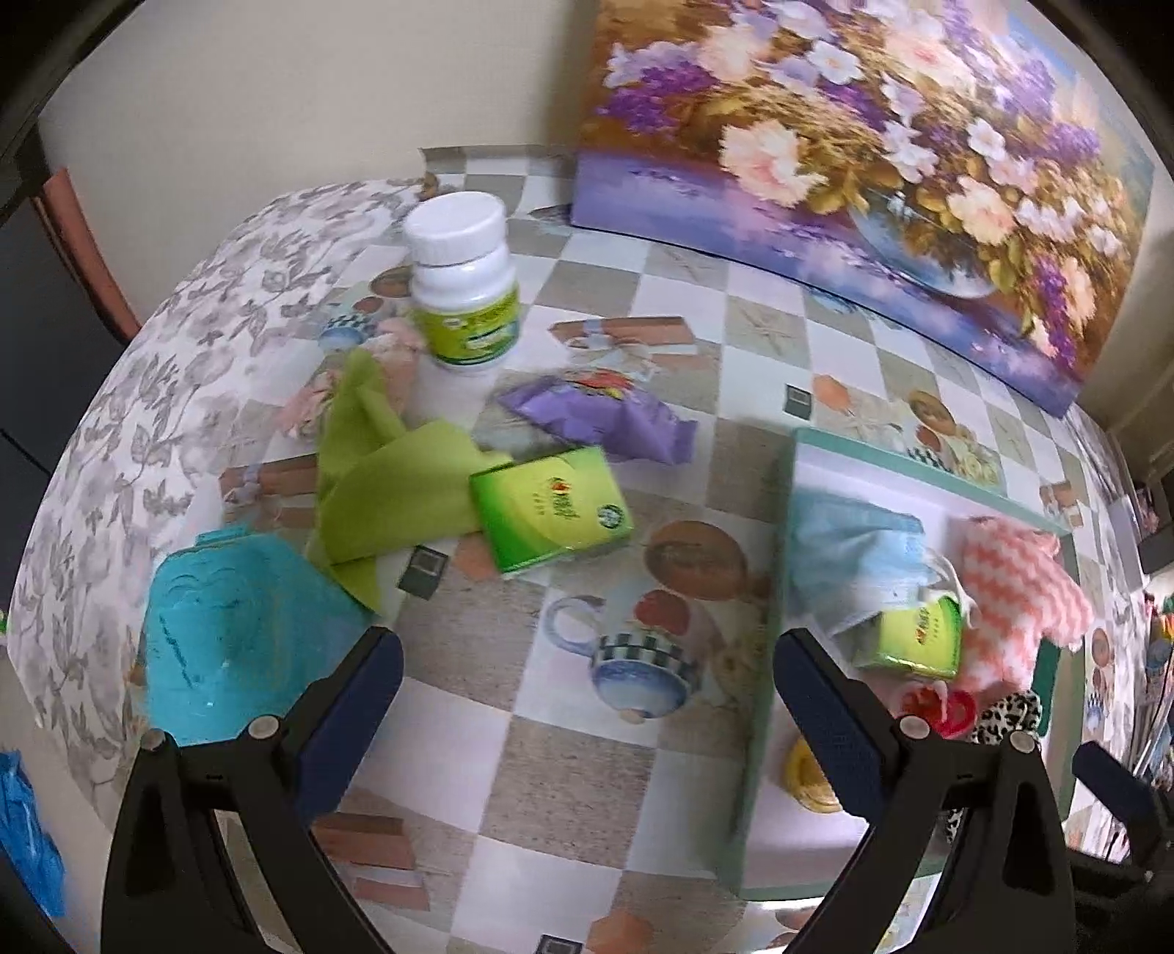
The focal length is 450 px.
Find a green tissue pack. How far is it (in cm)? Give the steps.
Pixel: (560, 505)
Edges: (483, 527), (619, 488)
Span in the image = sqrt((619 - 483)^2 + (527 - 488)^2) = 141 px
Real span: about 6.4 cm
Depth = focal length * real span / span in the image = 450 * 6.4 / 141 = 20.4 cm
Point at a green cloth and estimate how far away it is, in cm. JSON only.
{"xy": [393, 488], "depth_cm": 18.7}
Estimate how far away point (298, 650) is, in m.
0.112
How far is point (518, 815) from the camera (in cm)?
16.1
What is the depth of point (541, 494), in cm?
19.9
